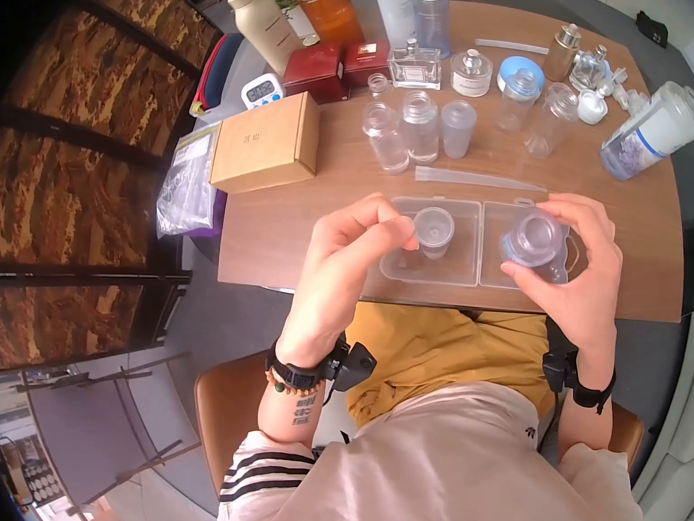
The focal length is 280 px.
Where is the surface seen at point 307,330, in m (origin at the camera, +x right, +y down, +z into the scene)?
(-0.031, 0.052, 0.205)

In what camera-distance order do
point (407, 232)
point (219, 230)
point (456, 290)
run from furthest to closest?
point (219, 230), point (456, 290), point (407, 232)

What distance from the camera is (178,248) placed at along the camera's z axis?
1.163 m

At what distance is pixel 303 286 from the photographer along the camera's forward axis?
8.16 inches

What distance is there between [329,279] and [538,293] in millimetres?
175

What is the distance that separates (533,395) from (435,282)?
1.098ft

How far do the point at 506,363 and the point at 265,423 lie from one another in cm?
40.9

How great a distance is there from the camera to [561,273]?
24.8 cm

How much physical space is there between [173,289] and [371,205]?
1.324 meters

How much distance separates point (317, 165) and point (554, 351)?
38.1 centimetres

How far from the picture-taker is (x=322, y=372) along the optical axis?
26.3cm

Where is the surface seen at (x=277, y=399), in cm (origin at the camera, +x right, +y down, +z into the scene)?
(-8.9, 16.2, 29.9)

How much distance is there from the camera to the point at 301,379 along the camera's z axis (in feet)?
0.819

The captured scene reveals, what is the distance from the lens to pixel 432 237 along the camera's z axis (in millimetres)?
217

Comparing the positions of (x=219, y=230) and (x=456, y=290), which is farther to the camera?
(x=219, y=230)

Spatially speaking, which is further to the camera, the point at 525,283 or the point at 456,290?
the point at 456,290

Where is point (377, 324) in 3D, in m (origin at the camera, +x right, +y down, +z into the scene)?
(0.051, 0.108, 0.460)

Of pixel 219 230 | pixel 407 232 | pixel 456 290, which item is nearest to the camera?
pixel 407 232

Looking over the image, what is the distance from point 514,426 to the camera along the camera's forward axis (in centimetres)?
34.1

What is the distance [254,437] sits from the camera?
0.319 meters

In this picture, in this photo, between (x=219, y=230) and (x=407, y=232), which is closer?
(x=407, y=232)

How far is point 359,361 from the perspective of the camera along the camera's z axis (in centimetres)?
25.7

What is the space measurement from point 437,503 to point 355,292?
0.213 m
